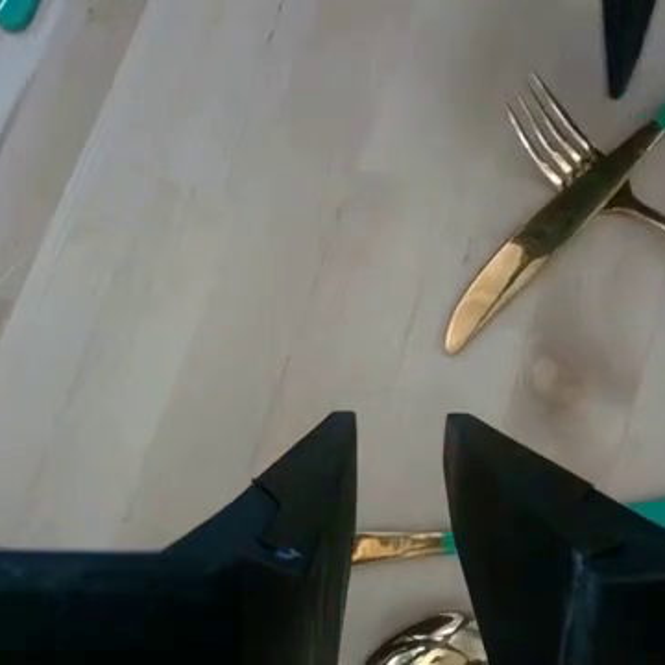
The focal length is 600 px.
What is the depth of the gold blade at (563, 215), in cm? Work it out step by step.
Real span ~ 13.0 cm
Edge pixels: (448, 331), (654, 124)
Span in pixels = sqrt((654 - 448)**2 + (331 - 124)**2) = 292 px
Depth = focal length * real span / span in pixels = 600 * 13.0 / 292 = 26.7 cm
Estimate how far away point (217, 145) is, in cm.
29.5
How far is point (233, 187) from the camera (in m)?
0.289
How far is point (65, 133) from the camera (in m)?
0.310
